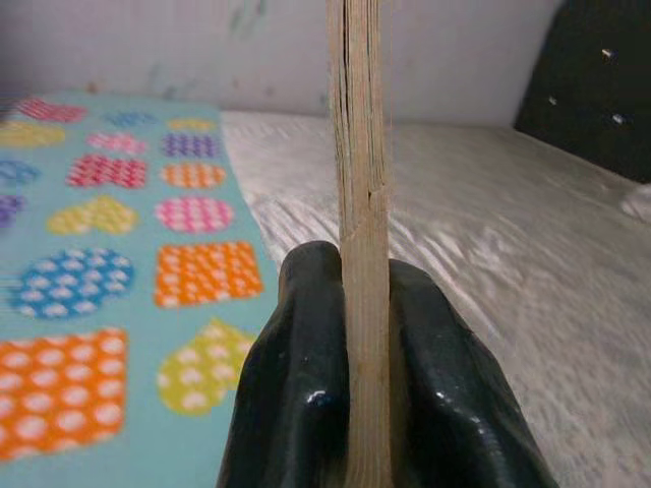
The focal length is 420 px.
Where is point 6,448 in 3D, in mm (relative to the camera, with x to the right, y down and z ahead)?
(-255, 163, 325)

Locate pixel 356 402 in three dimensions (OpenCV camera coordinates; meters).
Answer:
(0.004, 0.026, 0.066)

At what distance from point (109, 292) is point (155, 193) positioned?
0.28m

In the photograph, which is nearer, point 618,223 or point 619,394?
point 619,394

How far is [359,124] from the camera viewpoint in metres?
0.07

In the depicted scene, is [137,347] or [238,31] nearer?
[137,347]

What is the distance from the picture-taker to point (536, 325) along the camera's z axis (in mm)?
564

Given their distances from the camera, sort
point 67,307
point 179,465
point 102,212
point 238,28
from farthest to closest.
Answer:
1. point 238,28
2. point 102,212
3. point 67,307
4. point 179,465

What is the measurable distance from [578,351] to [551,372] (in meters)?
0.07

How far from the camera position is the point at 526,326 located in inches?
21.98

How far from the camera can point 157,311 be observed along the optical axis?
1.581 feet

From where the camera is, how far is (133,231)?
622mm

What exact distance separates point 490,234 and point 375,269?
79.1cm

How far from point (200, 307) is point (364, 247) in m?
0.47

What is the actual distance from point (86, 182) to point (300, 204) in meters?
0.38

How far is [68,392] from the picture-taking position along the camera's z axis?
0.37 meters

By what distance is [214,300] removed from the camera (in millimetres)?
514

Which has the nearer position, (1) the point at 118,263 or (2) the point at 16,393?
(2) the point at 16,393

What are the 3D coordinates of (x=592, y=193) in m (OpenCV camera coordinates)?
(0.736, -0.135, 1.156)

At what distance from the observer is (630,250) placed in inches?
32.85

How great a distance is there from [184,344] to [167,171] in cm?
48.3

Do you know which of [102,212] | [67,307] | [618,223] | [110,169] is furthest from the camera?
[618,223]

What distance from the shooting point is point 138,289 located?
1.676ft
